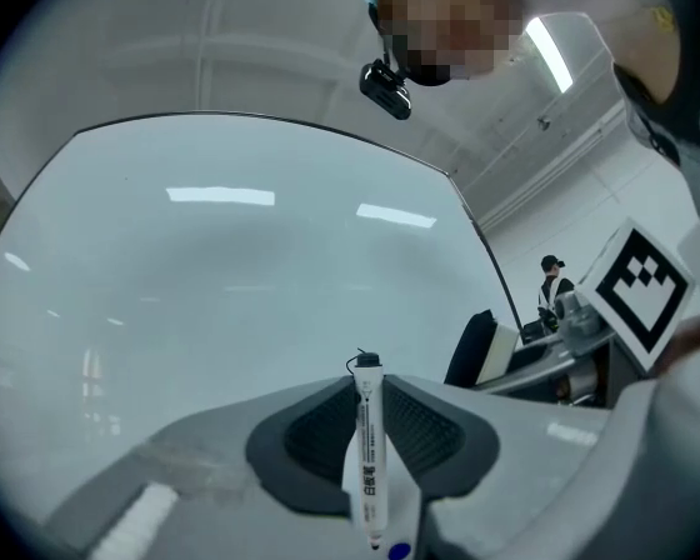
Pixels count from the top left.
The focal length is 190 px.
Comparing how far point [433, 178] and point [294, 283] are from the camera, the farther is point [433, 178].
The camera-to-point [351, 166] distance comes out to 33.3 cm.
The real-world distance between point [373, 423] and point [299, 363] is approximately 10.5 cm.
